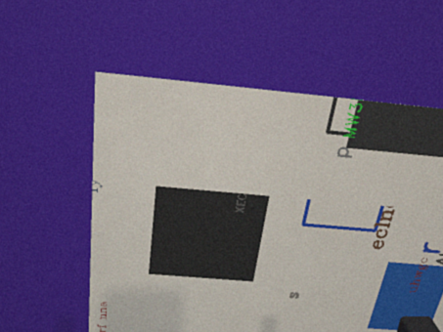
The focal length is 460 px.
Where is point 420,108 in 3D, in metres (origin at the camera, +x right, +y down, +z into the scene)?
(0.077, -0.022, 0.183)

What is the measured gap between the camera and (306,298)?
214 mm

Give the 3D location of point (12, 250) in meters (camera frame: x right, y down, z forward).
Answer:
(-0.090, 0.036, 0.193)

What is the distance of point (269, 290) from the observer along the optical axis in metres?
0.211

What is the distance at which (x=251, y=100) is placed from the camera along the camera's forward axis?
17.7 centimetres

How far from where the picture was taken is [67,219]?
190 mm

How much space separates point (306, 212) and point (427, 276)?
2.68 inches

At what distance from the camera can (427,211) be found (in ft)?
0.659

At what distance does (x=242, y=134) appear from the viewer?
0.181 meters

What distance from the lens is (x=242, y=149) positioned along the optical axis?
184 millimetres

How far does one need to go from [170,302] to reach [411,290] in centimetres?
11.2

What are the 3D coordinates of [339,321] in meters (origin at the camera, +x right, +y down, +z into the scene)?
(0.056, 0.074, 0.220)

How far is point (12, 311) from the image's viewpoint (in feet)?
0.672

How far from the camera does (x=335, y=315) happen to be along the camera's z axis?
21.9 cm
